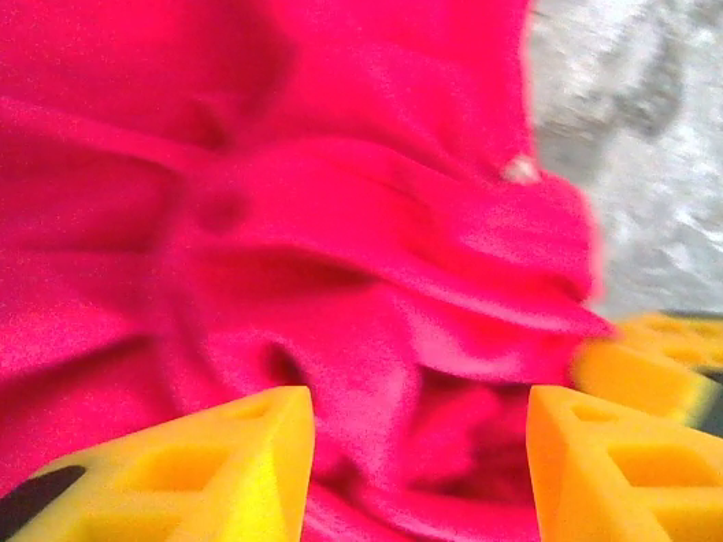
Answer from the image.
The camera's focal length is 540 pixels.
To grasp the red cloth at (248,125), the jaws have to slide left.
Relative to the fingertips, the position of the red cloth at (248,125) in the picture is higher.
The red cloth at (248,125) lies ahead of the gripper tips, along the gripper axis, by 8.9 centimetres.
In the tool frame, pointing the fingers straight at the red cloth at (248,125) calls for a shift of 5.2 centimetres to the left and 2.6 centimetres up.
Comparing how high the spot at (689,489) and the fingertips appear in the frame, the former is lower.
